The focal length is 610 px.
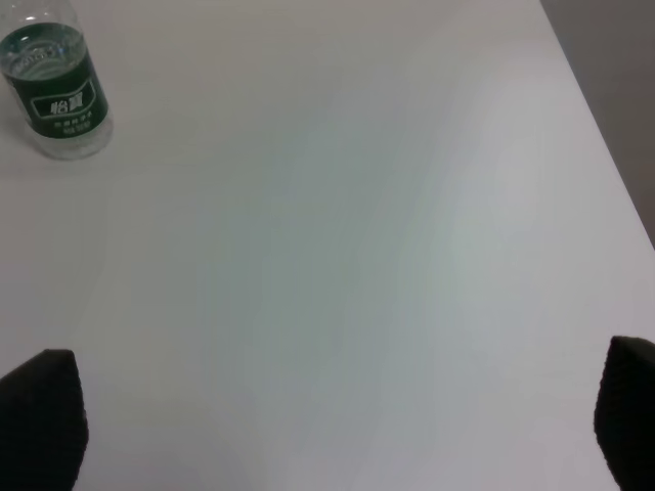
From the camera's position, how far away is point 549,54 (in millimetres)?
542

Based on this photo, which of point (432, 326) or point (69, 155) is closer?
point (432, 326)

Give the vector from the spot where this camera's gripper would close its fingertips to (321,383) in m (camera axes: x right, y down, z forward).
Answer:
(-0.007, 0.047, 0.238)

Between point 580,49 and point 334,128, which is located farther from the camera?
point 580,49

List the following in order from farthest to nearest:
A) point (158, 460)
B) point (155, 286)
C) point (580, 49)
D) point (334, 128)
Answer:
1. point (580, 49)
2. point (334, 128)
3. point (155, 286)
4. point (158, 460)

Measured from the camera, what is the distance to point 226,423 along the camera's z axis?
0.342m

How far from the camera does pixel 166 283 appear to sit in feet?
1.298

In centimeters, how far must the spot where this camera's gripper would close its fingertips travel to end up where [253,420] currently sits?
23.7

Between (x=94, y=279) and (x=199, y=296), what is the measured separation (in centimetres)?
6.9

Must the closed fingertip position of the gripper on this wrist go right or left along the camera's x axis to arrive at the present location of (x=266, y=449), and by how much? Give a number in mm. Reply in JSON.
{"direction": "left", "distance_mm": 36}

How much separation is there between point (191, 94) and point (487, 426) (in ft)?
1.114

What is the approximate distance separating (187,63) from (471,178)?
0.848 feet

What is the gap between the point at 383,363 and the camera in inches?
14.37

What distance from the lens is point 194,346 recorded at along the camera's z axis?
0.370 metres

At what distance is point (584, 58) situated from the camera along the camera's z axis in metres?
0.766

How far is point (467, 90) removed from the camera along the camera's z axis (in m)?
0.512

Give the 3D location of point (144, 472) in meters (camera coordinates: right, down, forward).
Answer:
(-0.095, 0.117, 0.326)

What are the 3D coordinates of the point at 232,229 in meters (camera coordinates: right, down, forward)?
(-0.063, -0.014, 0.423)

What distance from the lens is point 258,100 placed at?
0.502 metres

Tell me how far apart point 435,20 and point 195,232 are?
0.312 metres

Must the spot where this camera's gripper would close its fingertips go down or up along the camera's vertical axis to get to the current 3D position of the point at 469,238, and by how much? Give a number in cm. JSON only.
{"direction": "up", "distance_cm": 3.8}

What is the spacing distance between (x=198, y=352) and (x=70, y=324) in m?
0.081

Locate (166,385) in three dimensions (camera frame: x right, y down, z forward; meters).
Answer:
(-0.091, 0.078, 0.355)

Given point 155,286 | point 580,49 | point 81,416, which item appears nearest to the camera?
point 81,416

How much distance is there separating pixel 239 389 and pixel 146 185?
0.174 meters

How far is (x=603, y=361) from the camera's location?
36.8 cm

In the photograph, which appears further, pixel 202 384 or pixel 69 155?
pixel 69 155
